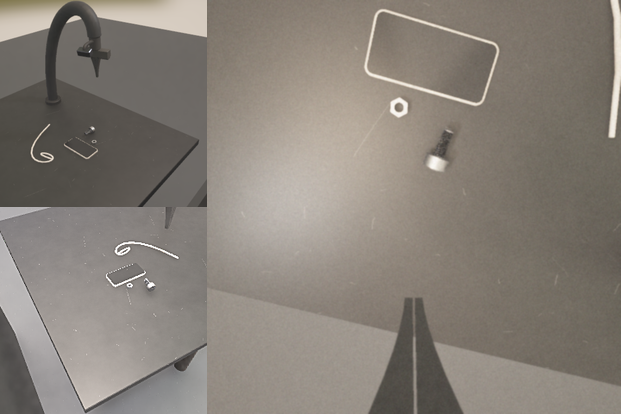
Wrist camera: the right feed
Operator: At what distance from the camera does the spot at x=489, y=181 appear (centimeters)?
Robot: Approximately 41.4 cm.
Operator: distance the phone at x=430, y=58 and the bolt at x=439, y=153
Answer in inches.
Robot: I'd say 4.3 in.
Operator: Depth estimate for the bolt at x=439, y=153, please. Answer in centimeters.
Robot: Close to 38.0 cm.
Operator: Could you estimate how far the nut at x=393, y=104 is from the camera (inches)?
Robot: The camera is 14.8 in from the nut at x=393, y=104.
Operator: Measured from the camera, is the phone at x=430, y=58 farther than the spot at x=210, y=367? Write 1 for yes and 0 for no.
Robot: 0
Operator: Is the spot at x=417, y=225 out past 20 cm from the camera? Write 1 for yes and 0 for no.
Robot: 1
